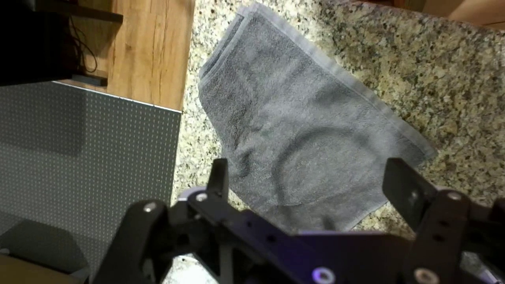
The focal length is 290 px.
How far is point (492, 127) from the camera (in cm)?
47.8
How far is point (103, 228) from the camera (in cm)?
178.6
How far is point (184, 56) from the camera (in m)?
1.410
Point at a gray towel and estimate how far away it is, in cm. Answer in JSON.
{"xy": [311, 133], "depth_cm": 49.9}
